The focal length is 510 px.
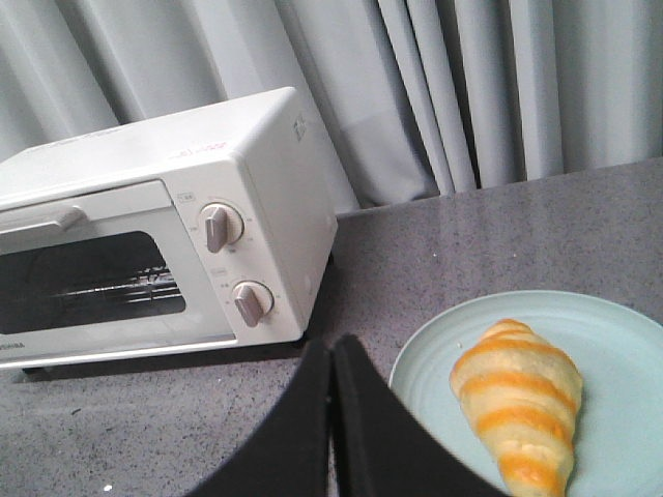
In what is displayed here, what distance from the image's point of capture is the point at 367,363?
9.8 centimetres

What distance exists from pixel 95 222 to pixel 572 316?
391 millimetres

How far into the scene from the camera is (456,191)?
0.687 metres

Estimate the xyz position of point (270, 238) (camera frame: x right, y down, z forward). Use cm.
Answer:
(-5.2, 0.1, 40.5)

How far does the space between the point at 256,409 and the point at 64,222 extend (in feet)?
0.705

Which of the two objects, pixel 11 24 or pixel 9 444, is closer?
pixel 9 444

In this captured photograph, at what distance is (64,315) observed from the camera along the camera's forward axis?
499 millimetres

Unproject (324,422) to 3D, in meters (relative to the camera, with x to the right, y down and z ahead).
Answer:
(-0.002, 0.029, 0.079)

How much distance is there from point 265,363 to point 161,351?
99 mm

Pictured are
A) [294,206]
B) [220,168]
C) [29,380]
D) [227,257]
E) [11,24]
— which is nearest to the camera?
[220,168]

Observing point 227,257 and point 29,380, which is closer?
point 227,257

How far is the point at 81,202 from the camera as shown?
16.09 inches

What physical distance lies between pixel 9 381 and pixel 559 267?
23.43 inches

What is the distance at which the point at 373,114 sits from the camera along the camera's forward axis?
0.675m

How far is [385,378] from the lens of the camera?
0.418m

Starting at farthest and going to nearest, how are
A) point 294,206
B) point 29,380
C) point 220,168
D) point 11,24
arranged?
point 11,24 → point 29,380 → point 294,206 → point 220,168

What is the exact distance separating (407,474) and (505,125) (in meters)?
0.640

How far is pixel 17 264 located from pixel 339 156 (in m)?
0.413

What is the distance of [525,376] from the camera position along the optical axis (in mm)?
322

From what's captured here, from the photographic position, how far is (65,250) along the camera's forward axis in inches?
17.89

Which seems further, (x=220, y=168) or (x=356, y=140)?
(x=356, y=140)

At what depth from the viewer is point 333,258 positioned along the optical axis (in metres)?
0.609

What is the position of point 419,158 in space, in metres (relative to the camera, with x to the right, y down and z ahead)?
(0.114, -0.108, 0.695)
